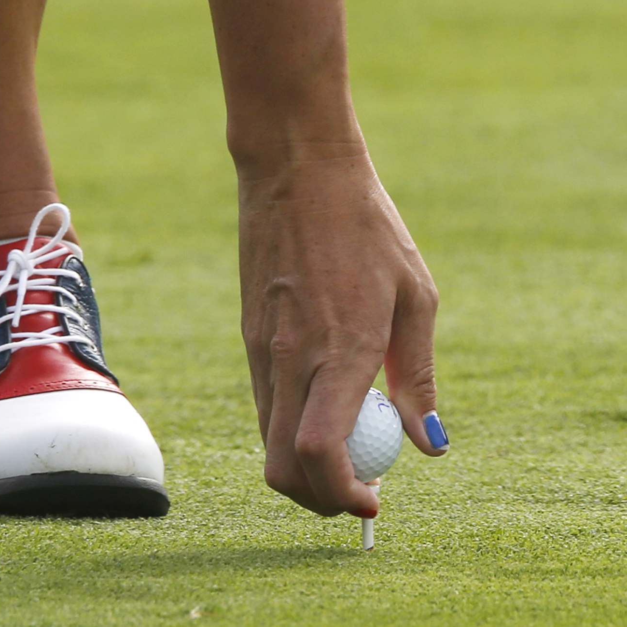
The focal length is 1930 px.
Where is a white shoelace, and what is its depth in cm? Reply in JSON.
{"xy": [32, 281], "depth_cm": 90.7}
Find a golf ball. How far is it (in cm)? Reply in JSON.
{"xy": [375, 437], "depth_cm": 74.4}
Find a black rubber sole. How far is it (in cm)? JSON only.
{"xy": [16, 491], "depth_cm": 82.2}
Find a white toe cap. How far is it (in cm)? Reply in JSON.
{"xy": [29, 439], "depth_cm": 83.5}
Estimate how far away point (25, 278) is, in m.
0.903
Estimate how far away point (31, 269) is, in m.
0.909
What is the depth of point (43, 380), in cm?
87.4
